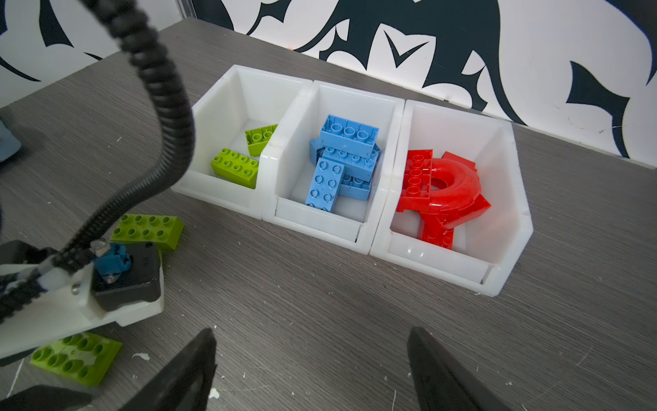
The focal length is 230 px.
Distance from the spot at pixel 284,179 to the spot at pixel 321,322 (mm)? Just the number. 144
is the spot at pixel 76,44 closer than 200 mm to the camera Nope.
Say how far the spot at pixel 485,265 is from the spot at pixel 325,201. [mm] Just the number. 162
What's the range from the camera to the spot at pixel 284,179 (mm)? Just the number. 259
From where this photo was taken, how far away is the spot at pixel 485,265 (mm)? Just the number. 209
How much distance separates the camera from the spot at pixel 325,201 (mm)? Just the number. 260
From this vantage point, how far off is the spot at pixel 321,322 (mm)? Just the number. 224
